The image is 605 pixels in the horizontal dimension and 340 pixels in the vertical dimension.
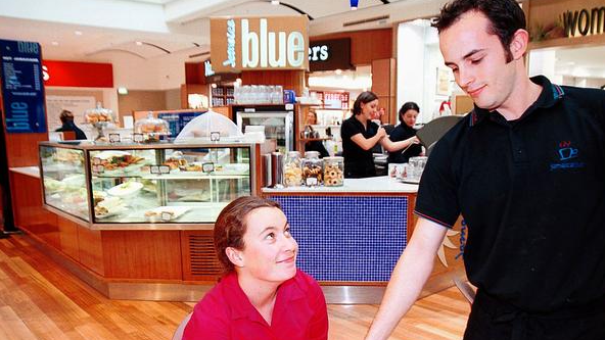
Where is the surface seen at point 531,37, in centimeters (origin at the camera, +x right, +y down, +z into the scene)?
(362, -210, 667)

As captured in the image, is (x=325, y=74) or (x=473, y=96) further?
(x=325, y=74)

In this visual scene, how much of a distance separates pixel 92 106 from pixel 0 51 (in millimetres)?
10408

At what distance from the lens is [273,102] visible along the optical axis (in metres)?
5.25

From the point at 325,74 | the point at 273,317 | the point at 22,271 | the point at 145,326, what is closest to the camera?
the point at 273,317

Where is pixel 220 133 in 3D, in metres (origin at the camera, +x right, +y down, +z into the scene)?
(-0.72, -0.32, 3.80)

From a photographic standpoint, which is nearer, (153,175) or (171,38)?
(153,175)

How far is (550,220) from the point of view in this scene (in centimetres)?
108

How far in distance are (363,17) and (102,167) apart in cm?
696

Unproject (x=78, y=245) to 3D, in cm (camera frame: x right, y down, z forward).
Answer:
(-216, 73, 422)

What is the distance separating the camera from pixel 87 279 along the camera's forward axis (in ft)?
13.8

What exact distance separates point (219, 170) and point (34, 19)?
6430 mm

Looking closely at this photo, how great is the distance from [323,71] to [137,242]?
824 cm

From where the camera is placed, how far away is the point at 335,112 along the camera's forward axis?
12131mm

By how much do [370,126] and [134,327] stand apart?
2.69 metres

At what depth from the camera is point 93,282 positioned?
4.09 m

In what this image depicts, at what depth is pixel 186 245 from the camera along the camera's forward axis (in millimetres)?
3657

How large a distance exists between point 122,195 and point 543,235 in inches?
136

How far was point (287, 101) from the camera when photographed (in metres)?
5.29

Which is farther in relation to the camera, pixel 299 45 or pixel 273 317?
pixel 299 45

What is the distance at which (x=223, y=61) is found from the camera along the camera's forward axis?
5.19 m

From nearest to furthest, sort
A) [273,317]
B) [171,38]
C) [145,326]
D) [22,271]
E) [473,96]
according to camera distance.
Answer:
[473,96]
[273,317]
[145,326]
[22,271]
[171,38]

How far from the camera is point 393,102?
8.97 m
